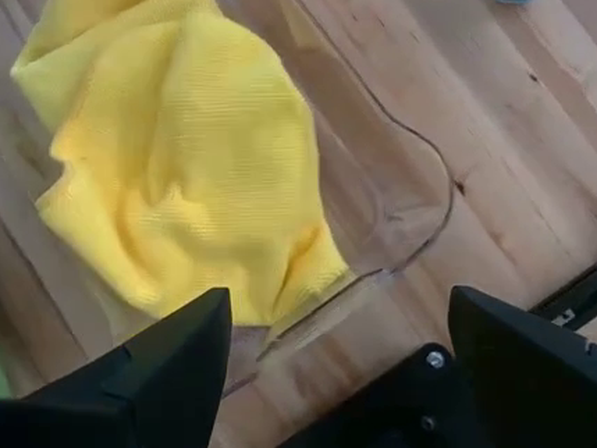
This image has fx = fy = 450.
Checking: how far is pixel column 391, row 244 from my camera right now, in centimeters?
Its depth is about 29.8 centimeters.
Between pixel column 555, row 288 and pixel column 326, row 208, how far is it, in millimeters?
About 158 millimeters apart.
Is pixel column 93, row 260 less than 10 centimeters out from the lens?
No
